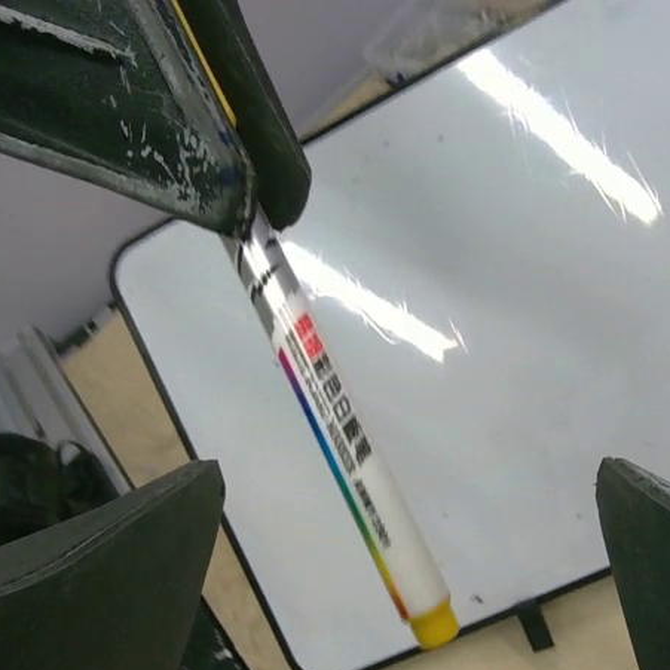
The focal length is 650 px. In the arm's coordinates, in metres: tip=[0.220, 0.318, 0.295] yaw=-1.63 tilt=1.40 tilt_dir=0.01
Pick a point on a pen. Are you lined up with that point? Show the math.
Pen: at (343, 446)
Spot straight below the gripper: (404, 479)
Offset right in the picture ≈ -0.001 m
Offset up in the picture ≈ -0.005 m, ignoring height (the point only appears above the landing spot because of the viewpoint)
Picture right, in the arm's axes = (cos(yaw), sin(yaw)) = (cos(-1.63), sin(-1.63)) = (-0.059, -0.998)
Picture up, in the arm's axes = (-sin(yaw), cos(yaw)) = (0.998, -0.059)
Move = offset right * picture right + offset up * picture up = -0.001 * (-0.059, -0.998) + (-0.005) * (0.998, -0.059) = (-0.005, 0.001) m
Target = tip + move = (0.220, 0.318) + (-0.005, 0.001) = (0.215, 0.319) m
Distance to move = sqrt((-0.005)^2 + 0.001^2) = 0.005 m
Lined up (within 0.02 m)? 0.005 < 0.02, so yes
